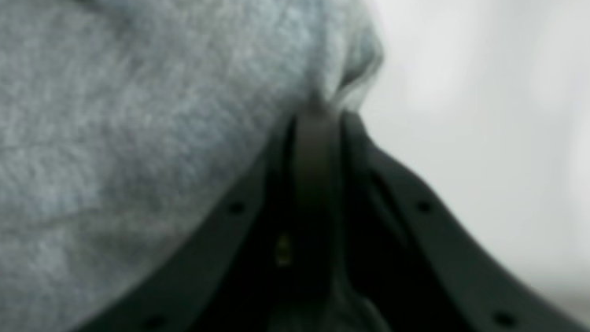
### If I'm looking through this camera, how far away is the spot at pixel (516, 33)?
roughly 10.4 centimeters

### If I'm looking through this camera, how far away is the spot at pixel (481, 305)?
roughly 5.9 centimeters

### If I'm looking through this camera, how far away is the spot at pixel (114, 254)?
roughly 11.4 centimeters

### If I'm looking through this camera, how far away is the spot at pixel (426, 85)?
roughly 10.7 centimeters

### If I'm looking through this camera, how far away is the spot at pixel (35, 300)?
roughly 11.4 centimeters

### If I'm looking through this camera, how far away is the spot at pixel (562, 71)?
roughly 10.0 centimeters

